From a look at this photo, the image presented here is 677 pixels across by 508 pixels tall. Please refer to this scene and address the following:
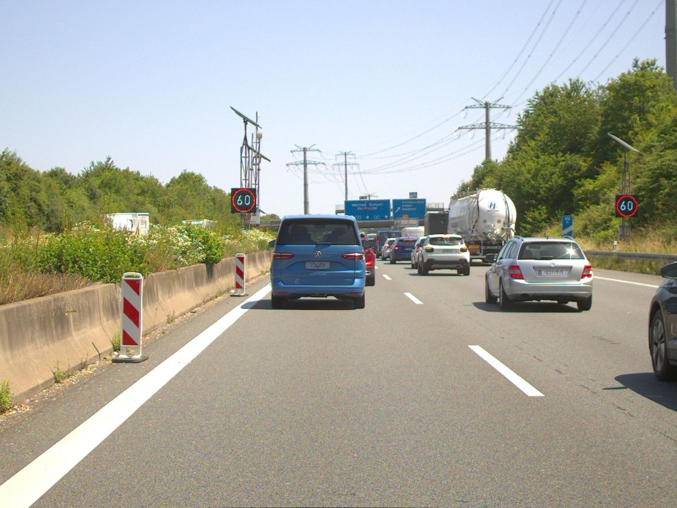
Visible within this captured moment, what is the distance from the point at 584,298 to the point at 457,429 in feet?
56.9

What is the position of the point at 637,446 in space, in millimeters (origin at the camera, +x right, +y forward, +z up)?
(2126, 10372, -1365)

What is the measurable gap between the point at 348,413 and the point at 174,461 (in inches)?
110

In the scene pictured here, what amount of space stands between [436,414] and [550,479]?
10.6 feet

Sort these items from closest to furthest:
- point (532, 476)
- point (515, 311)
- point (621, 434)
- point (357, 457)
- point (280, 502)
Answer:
point (280, 502) → point (532, 476) → point (357, 457) → point (621, 434) → point (515, 311)

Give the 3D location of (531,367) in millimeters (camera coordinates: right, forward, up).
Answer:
(2198, 16533, -1280)

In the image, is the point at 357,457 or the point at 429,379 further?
the point at 429,379

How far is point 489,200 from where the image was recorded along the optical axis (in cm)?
7132

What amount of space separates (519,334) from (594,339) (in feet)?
4.87

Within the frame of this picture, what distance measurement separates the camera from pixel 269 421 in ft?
38.4

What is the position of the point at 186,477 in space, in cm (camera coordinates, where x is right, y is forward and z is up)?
(-93, 891, -136)

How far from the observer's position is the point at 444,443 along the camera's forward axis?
10.4m

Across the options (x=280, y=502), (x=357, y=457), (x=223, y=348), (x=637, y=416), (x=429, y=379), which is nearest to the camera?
(x=280, y=502)

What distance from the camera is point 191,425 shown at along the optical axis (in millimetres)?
11382

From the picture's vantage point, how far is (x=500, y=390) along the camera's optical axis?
14.0 metres

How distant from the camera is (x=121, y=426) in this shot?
1122 cm

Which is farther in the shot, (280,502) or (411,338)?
(411,338)

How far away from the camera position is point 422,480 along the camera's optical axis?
9.00m

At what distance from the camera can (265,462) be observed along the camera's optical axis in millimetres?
9616

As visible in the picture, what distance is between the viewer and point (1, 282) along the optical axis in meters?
13.1

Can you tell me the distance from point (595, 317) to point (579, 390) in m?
12.2

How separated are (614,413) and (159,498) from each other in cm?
524

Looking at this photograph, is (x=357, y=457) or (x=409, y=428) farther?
(x=409, y=428)
